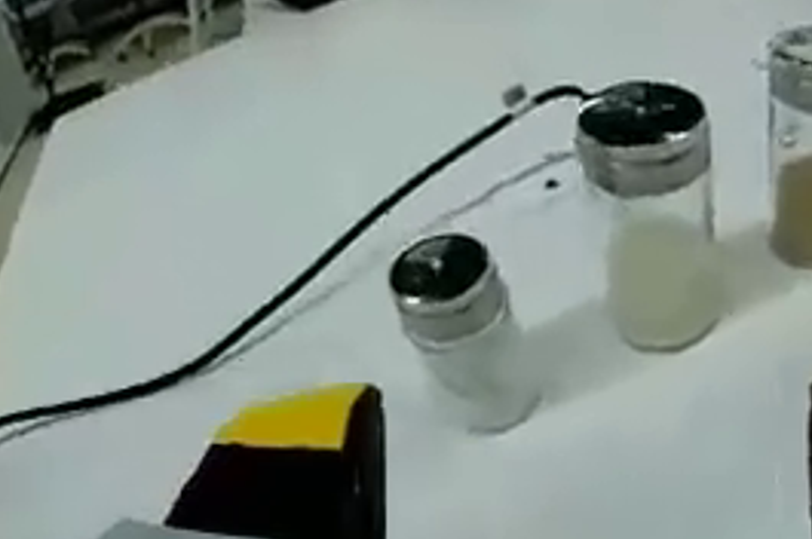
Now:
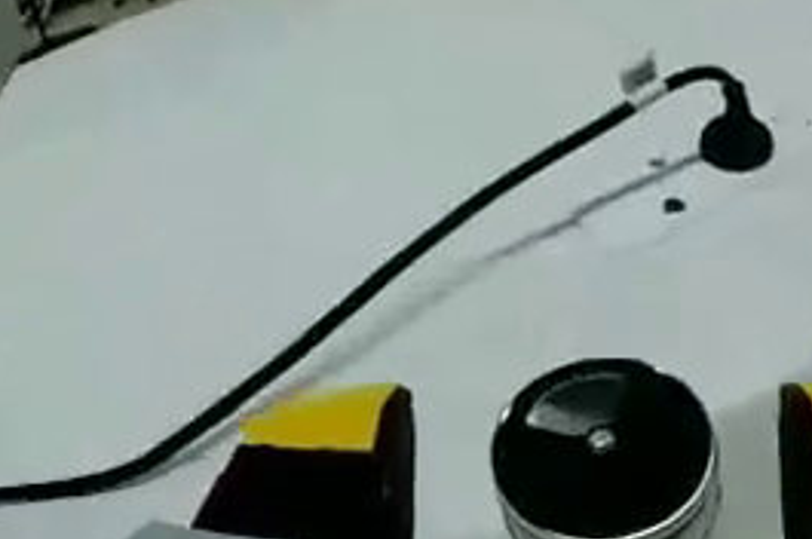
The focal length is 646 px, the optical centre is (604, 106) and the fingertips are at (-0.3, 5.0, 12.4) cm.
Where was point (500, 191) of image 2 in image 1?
[424, 179]
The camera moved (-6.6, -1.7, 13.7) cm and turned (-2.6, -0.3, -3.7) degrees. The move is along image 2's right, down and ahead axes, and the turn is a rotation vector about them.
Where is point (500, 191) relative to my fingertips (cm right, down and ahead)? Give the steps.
Same point in image 1: (424, 179)
Lens distortion: too large to triangulate
Depth by eye: about 25.2 cm
Right of the camera = (x - centre x) * depth / focal length = (500 - 604) * 25.2 / 646 = -4.1 cm
Down from the camera = (y - centre y) * depth / focal length = (191 - 106) * 25.2 / 646 = 3.3 cm
From the fingertips = (right, down, depth) - fingertips = (-4.1, 3.3, 25.2) - (-0.3, 5.0, 12.4) = (-3.8, -1.7, 12.8) cm
Would the fingertips close on that exact spot? no
